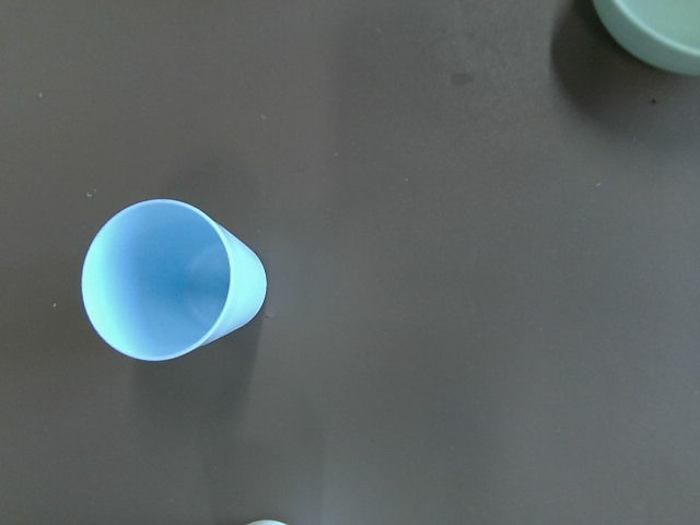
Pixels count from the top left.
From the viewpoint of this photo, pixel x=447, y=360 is 28 cm away.
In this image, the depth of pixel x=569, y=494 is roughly 26 cm.
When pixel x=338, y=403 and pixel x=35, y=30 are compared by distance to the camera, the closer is pixel x=338, y=403.
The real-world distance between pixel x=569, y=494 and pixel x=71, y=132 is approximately 37 cm.
